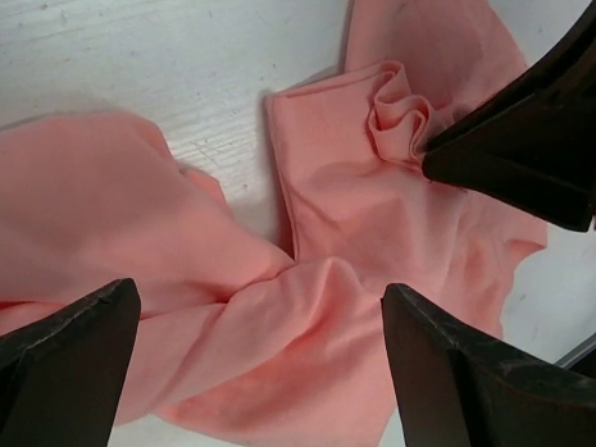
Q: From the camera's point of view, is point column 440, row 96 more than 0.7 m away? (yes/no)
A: No.
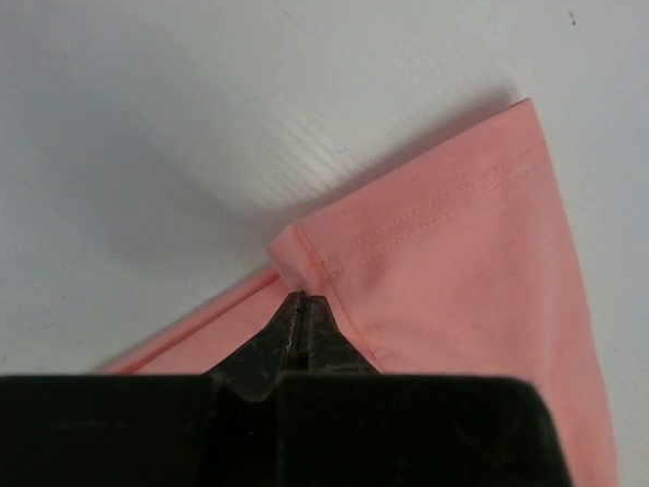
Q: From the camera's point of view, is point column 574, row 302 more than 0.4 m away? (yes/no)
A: No.
